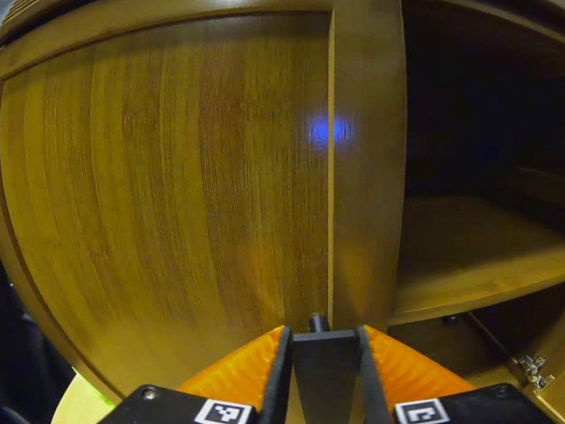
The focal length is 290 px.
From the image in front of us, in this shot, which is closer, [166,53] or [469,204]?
[166,53]

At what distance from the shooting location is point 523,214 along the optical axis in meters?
0.269

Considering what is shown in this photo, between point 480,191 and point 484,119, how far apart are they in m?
0.126

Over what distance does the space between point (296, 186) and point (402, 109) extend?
0.057 metres

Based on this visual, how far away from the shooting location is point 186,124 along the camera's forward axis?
0.112 metres

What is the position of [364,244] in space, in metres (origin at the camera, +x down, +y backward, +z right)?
(0.016, -0.124, 0.036)

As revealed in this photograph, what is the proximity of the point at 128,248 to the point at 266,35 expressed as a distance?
0.429ft

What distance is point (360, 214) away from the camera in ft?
0.390

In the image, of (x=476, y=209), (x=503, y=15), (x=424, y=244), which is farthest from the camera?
(x=476, y=209)

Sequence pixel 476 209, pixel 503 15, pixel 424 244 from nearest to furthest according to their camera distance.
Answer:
pixel 503 15 < pixel 424 244 < pixel 476 209

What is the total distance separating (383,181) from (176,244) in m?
0.101

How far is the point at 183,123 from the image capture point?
112mm

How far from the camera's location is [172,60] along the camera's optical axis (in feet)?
0.332

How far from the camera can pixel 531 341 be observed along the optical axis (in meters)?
0.239

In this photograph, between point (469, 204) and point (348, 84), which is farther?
point (469, 204)

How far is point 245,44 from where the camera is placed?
0.098m

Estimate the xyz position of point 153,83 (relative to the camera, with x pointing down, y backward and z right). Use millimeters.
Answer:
(-61, -105, -58)

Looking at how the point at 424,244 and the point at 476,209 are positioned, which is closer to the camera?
the point at 424,244

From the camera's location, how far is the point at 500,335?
30.5 centimetres

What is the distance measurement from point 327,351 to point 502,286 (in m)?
0.130

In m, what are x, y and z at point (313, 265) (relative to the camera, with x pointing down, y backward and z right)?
(0.029, -0.134, 0.014)

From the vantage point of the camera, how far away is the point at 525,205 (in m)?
0.266

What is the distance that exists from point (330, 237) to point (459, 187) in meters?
0.372
